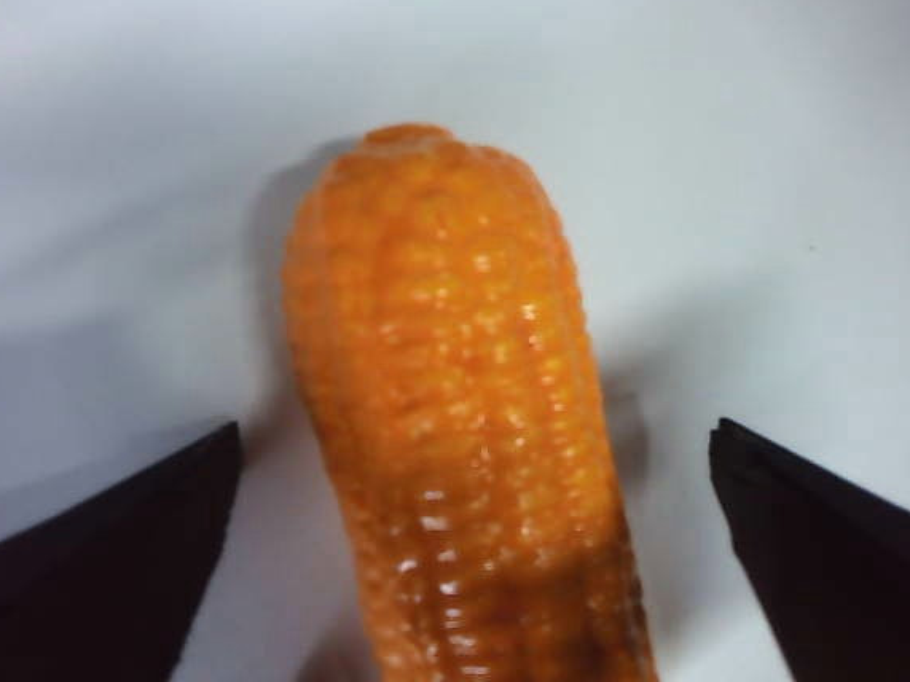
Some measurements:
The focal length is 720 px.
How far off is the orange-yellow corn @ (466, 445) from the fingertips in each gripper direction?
2 mm left; 16 mm up; 25 mm back.
